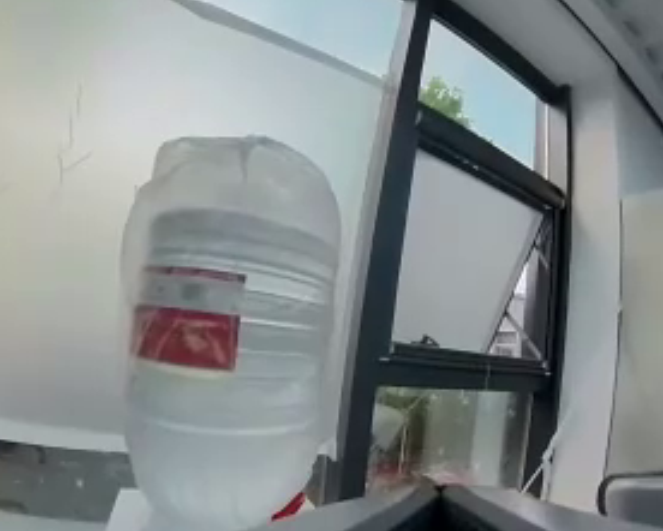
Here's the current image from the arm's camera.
1. Where in the image can you see the bottle?
(227,337)
